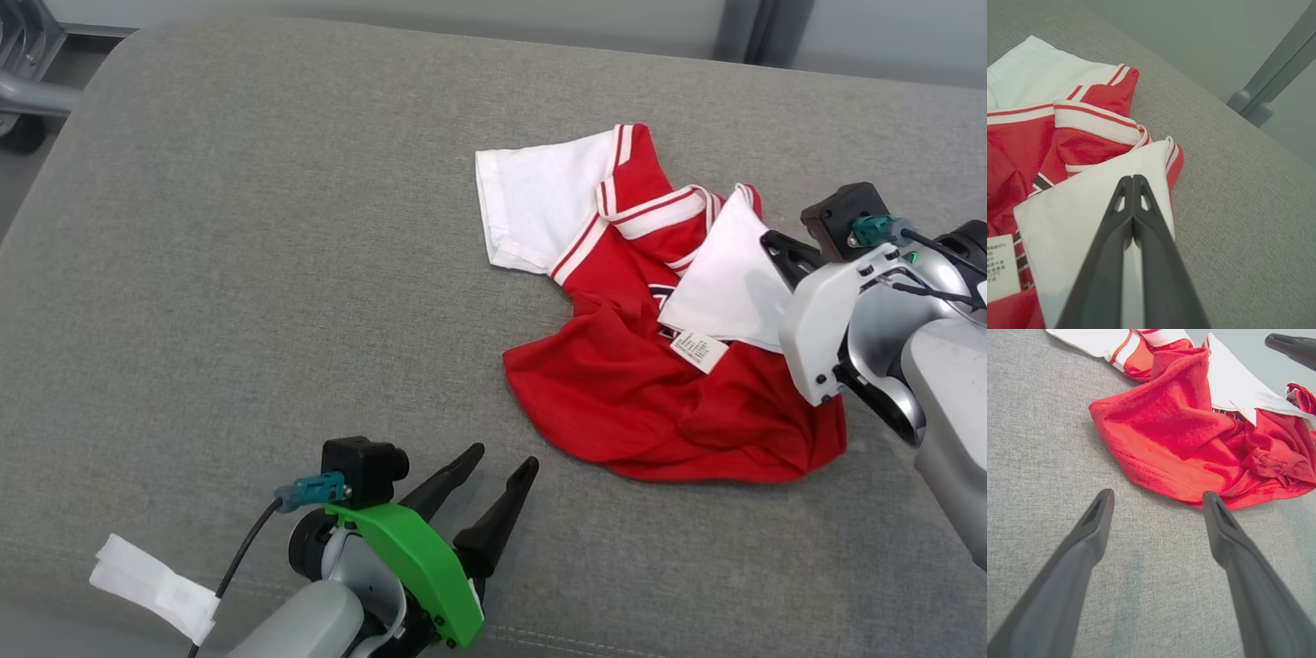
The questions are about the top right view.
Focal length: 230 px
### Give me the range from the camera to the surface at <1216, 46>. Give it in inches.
It's about 19.7 in away.

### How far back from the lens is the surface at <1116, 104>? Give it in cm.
Roughly 19.1 cm.

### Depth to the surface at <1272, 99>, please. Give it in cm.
It's about 53.0 cm away.

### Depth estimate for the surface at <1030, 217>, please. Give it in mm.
126 mm or so.

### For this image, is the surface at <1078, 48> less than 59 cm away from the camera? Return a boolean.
True

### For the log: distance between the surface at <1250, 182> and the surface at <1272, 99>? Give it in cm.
Around 38.3 cm.

